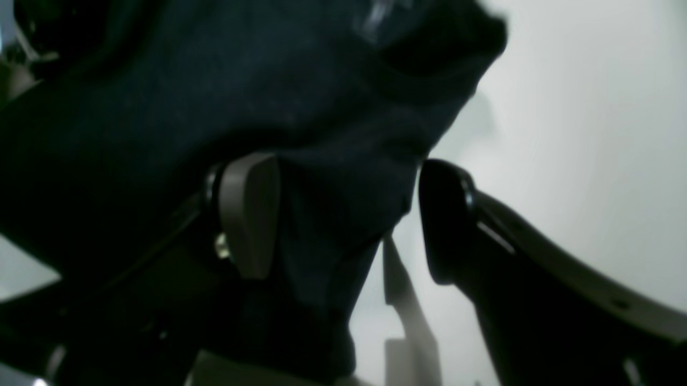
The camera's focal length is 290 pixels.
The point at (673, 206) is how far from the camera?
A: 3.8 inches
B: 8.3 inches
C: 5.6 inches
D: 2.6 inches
B
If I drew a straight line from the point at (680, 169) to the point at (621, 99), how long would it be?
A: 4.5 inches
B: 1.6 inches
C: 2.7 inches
C
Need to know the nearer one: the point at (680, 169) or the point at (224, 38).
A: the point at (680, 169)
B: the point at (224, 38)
B
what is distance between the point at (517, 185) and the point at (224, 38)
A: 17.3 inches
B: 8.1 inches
B
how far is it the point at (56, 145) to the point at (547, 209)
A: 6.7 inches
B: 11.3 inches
B
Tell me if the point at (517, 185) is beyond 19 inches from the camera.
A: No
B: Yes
A
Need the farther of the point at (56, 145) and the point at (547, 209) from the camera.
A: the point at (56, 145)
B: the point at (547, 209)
B
